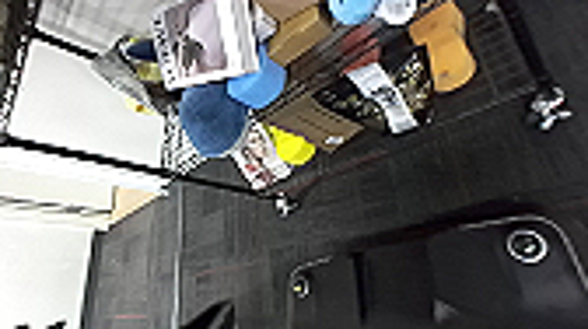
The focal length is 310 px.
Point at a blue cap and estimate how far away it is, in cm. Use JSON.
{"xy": [211, 113], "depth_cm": 59.9}
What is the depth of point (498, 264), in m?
0.549
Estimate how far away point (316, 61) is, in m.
0.619
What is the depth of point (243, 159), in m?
1.115
